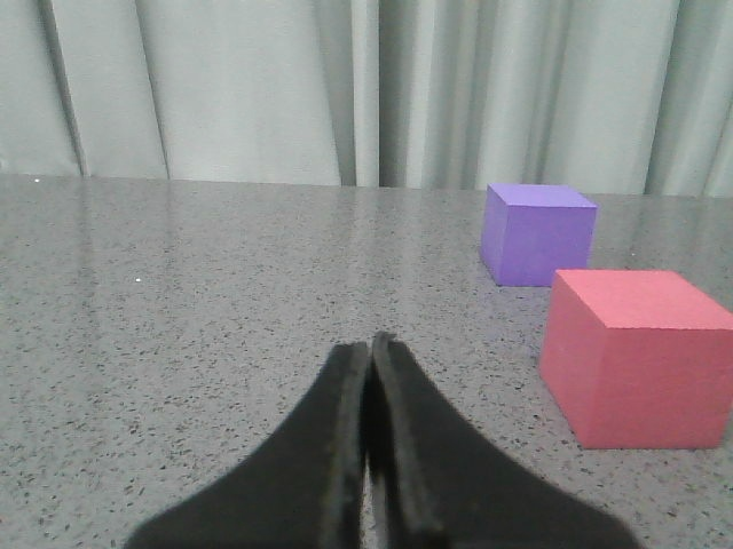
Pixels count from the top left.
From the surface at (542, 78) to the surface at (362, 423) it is 0.607 metres.
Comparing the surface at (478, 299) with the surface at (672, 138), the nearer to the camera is the surface at (478, 299).
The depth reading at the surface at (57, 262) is 0.416 metres.
